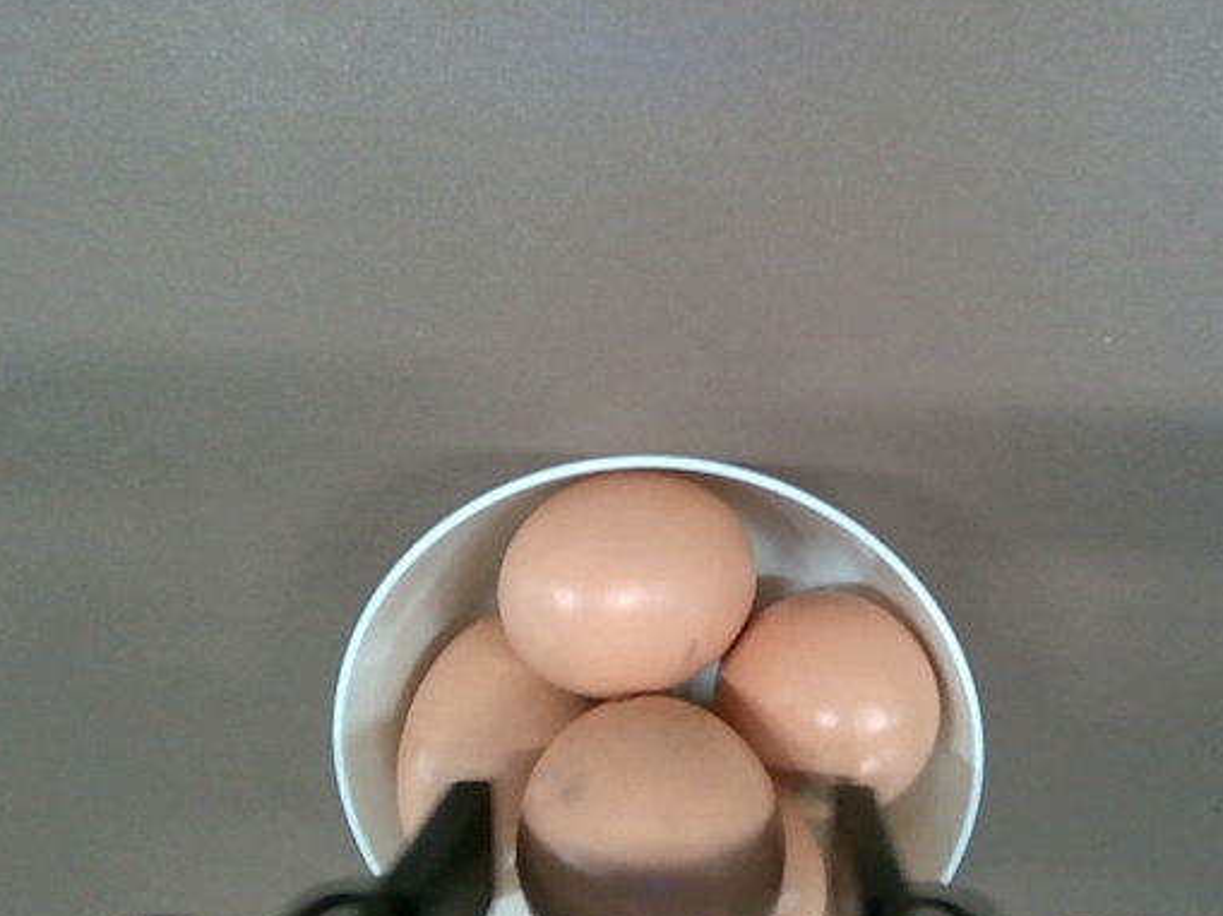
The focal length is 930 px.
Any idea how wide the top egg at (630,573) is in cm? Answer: In reality, the top egg at (630,573) is 4.5 cm wide.
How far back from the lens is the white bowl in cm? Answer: Measured from the camera, the white bowl is 18.3 cm away.
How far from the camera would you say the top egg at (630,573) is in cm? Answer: In this image, the depth of the top egg at (630,573) is roughly 15.5 cm.
